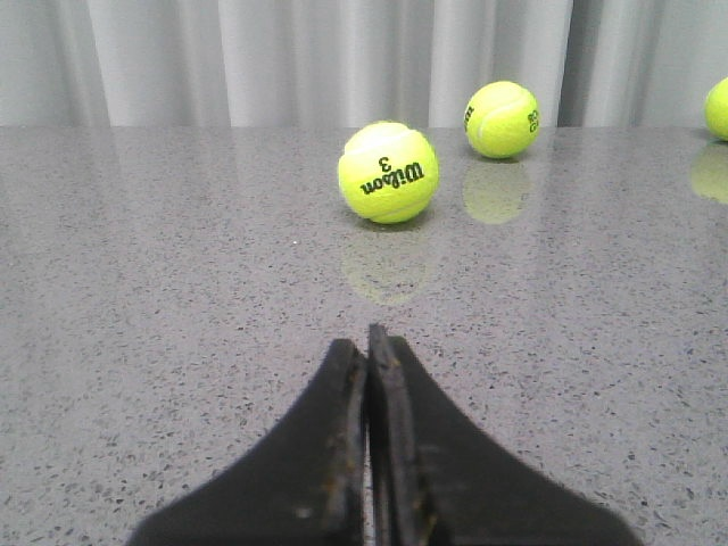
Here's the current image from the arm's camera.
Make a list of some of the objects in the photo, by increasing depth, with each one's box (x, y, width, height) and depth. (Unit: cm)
yellow tennis ball: [338, 122, 101, 102], 34.8 cm
yellow tennis ball: [464, 81, 75, 77], 47.9 cm

